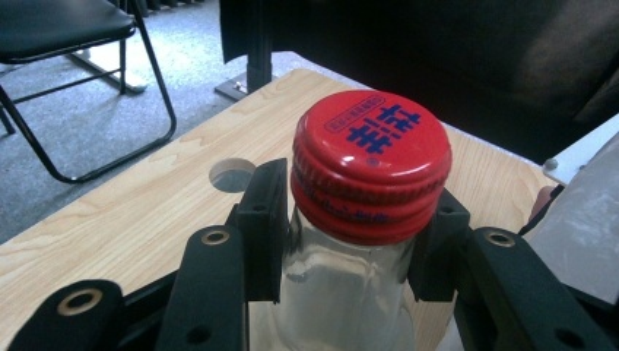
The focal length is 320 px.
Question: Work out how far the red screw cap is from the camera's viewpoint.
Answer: Its depth is about 67 mm.

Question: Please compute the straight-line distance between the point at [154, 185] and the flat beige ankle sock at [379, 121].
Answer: I don't see the flat beige ankle sock anywhere in the frame.

